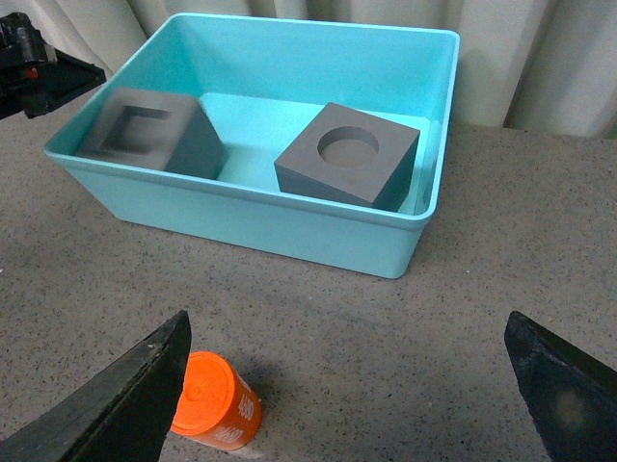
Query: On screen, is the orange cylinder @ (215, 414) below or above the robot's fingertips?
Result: The orange cylinder @ (215, 414) appears below the robot's fingertips in the frame.
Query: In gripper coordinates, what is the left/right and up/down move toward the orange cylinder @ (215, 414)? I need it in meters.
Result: In the tool frame, pointing the fingers straight at the orange cylinder @ (215, 414) calls for a shift of 0.058 m left and 0.117 m down.
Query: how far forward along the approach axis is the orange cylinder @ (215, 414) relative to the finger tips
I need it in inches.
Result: The along-axis distance from the fingertips to the orange cylinder @ (215, 414) works out to 2.1 in.
